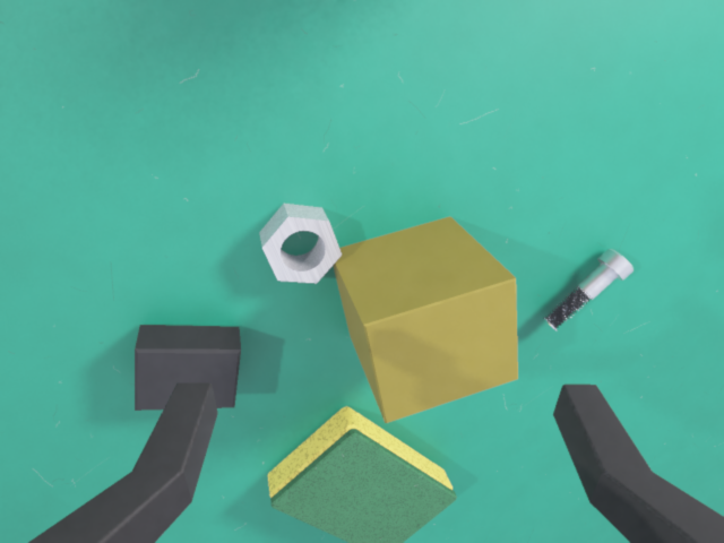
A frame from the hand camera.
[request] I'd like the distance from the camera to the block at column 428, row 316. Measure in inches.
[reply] 8 inches
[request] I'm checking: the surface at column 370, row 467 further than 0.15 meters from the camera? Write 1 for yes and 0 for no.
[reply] 1
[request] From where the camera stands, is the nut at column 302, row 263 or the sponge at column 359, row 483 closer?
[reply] the nut
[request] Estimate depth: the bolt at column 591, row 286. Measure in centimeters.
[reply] 29 centimeters
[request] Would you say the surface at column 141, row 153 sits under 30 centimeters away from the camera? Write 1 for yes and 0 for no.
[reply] 1
